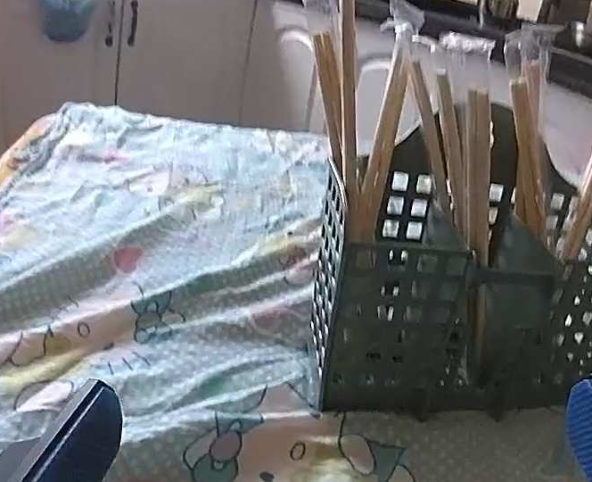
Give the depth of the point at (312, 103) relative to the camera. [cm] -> 141 cm
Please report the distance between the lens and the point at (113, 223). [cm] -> 43 cm
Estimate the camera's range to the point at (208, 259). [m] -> 0.41 m
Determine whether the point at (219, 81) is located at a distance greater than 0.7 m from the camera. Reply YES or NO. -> YES
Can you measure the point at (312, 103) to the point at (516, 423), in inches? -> 48 in
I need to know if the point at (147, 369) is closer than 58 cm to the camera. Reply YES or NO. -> YES
